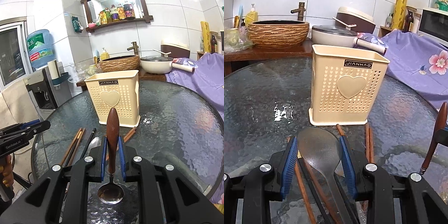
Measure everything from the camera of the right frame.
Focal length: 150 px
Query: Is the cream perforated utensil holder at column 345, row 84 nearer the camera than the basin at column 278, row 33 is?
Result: Yes.
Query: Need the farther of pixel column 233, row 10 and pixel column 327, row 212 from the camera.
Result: Pixel column 233, row 10.
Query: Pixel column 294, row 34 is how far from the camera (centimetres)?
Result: 71.4 cm.
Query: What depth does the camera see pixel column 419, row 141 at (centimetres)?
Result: 33.7 cm.
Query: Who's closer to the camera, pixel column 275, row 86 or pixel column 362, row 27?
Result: Pixel column 275, row 86.
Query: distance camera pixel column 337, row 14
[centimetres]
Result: 96.8 cm.
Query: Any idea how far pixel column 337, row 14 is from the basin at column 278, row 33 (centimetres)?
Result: 55.2 cm.
